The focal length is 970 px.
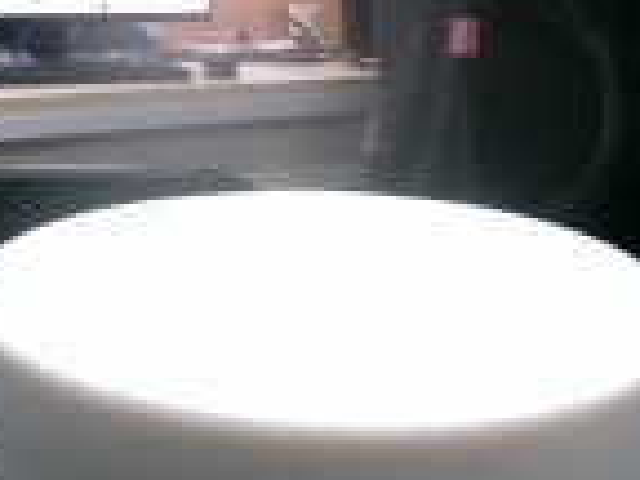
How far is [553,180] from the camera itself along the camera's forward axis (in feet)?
5.242

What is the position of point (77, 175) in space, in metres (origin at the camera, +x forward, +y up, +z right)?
(0.967, 0.065, -0.247)

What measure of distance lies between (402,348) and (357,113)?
6.103 feet

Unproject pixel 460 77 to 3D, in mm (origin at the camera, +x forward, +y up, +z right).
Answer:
(1540, 245, 208)

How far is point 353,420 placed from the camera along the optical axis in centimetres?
5.9

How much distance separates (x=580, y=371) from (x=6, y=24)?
5.939 ft

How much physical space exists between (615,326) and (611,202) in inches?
61.92

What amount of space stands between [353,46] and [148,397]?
6.275ft

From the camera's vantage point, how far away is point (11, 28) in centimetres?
183.6

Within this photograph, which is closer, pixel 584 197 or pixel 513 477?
pixel 513 477

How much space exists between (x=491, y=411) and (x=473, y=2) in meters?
1.519

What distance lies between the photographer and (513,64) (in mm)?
1588

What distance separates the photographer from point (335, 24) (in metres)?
2.129

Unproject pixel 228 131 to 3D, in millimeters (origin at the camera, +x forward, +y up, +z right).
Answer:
(1775, 196, -170)

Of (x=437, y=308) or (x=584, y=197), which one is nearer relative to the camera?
(x=437, y=308)

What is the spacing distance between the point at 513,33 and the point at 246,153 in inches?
20.28

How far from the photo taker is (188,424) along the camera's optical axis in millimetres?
59

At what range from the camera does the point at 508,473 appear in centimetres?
6.2

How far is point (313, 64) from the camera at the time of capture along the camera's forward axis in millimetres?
2005

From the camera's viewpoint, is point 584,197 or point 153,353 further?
point 584,197

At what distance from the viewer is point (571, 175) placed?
159.0 centimetres
